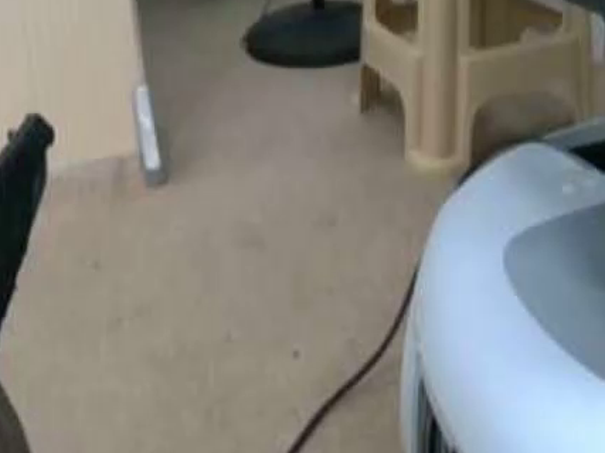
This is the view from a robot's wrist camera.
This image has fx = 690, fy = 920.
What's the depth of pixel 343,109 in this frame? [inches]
55.5
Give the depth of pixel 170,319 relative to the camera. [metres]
0.900
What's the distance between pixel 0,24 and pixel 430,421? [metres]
0.969
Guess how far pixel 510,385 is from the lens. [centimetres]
41.9
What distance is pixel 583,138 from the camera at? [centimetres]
66.4
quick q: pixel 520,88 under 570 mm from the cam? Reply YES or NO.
NO.
